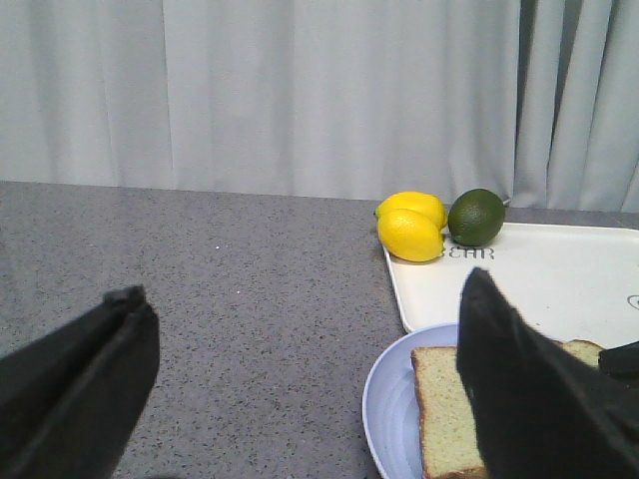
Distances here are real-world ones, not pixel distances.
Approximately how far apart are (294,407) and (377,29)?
20.09 inches

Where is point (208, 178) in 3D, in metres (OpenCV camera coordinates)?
(-0.173, -0.060, 0.755)

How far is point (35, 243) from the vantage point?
590mm

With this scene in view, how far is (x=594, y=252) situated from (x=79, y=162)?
0.740m

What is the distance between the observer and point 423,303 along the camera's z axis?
0.511 m

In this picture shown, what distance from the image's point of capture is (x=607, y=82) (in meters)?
0.698

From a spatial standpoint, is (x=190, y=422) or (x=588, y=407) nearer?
(x=588, y=407)

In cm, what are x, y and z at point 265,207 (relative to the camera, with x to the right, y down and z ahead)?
(-8.2, -1.5, 72.7)

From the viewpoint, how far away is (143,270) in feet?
1.791

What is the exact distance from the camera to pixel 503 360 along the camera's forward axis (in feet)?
0.292

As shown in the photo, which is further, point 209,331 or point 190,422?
point 209,331

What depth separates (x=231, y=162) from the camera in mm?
745

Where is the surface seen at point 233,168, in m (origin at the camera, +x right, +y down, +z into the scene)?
(-0.133, -0.075, 0.749)

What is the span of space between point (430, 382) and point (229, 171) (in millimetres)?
489

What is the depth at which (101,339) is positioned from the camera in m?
0.081

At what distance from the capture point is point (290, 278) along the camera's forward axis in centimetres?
54.5

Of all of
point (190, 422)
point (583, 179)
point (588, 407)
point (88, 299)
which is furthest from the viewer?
point (583, 179)

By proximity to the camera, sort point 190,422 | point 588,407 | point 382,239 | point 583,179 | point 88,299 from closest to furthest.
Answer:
point 588,407
point 190,422
point 88,299
point 382,239
point 583,179

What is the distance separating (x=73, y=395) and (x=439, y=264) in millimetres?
548

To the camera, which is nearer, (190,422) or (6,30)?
(190,422)

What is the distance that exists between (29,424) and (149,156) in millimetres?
720

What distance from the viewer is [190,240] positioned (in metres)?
0.617

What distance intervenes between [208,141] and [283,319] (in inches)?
13.97
